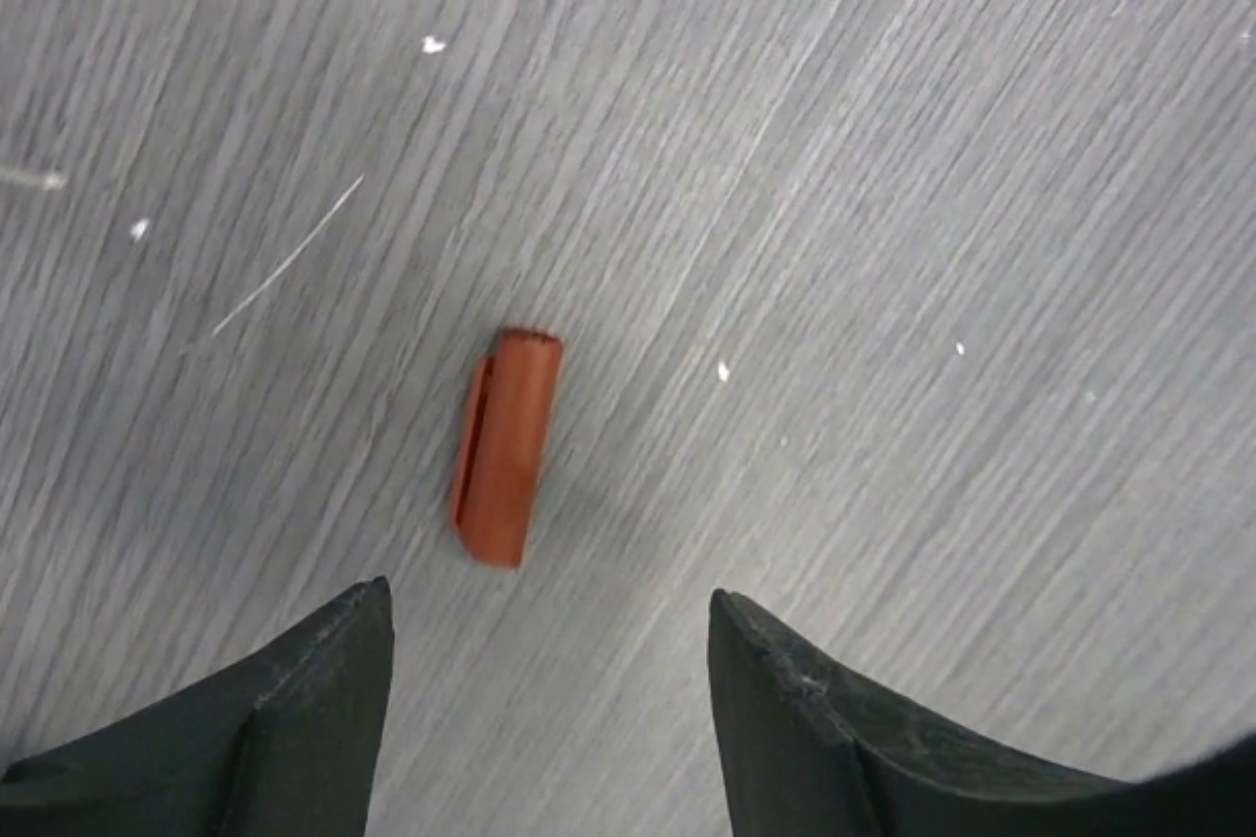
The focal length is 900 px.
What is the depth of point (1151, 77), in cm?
15.3
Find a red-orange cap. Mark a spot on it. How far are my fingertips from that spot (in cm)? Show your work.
Where the fingertips would meet: at (548, 609), depth ≈ 14.9 cm
Red-orange cap: at (509, 443), depth ≈ 15.6 cm
Forward = object depth − fingertip depth = 15.6 − 14.9 = 0.7 cm
Right of the fingertips ≈ -0.7 cm
Down from the fingertips ≈ -2.8 cm
Straight-line distance = √(forward² + right² + down²) = √(0.7² + (-0.7)² + (-2.8)²) = 3.0 cm
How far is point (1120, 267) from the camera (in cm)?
16.4
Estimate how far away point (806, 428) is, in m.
0.170
